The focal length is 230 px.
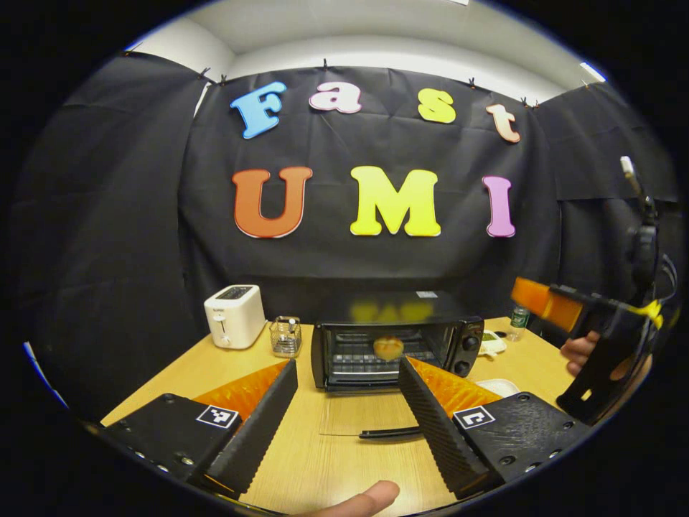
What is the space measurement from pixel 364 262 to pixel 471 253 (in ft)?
1.411

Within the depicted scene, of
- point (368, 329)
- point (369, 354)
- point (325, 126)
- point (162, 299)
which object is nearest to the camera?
point (368, 329)

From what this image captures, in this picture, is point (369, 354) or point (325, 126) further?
point (325, 126)

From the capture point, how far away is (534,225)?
0.751 meters

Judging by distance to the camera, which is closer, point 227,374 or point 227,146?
point 227,374

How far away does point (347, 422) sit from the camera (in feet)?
1.075

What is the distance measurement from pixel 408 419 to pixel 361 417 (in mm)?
91

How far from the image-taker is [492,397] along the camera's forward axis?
0.241 ft

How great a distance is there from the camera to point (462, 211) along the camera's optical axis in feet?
2.634

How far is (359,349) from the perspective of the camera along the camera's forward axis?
539mm

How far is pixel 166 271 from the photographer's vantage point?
27.21 inches

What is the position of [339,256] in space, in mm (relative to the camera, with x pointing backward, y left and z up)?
(-808, 19, 7)

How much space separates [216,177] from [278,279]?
54.4 centimetres

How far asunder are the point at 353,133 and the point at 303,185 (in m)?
0.331

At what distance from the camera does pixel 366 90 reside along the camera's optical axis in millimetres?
784

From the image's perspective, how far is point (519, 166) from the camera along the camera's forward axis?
73.9 centimetres

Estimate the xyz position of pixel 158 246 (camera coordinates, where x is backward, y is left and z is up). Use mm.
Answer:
(-657, 703, 55)
